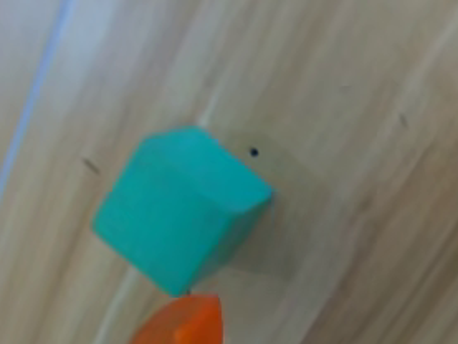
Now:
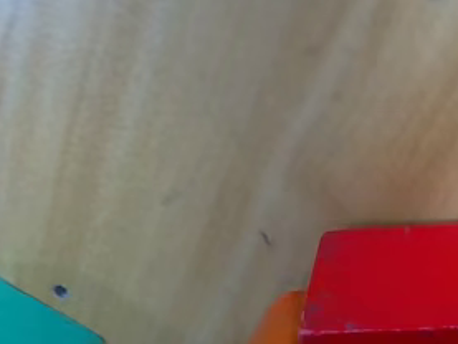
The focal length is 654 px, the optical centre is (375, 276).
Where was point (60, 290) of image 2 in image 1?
[254, 152]
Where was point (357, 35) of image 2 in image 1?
out of view
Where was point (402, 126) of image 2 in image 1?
out of view
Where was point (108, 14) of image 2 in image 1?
out of view
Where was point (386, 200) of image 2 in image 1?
out of view
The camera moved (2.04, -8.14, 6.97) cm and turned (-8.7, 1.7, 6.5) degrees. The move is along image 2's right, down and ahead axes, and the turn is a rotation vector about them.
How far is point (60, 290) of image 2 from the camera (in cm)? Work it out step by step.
In image 1: (254, 152)
Lens distortion: small
Without the rotation = (254, 152) rotated by (8.7, -1.7, -6.5) degrees = (209, 61)
Disparity in y = 61 - 290 = -229 px
Pixels from centre = 61 - 276 = -215 px
Depth = (focal length × move down - pixels from centre × move ahead) / disparity = (654 × (-8.14) - (-215) × 6.97) / (-229) = (-5323.56 - (-1498.55)) / (-229) = -3825.01 / (-229) = 16.7 cm
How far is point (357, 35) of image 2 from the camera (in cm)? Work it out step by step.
In image 1: out of view, so can't triangulate
Depth ≈ 12.7 cm
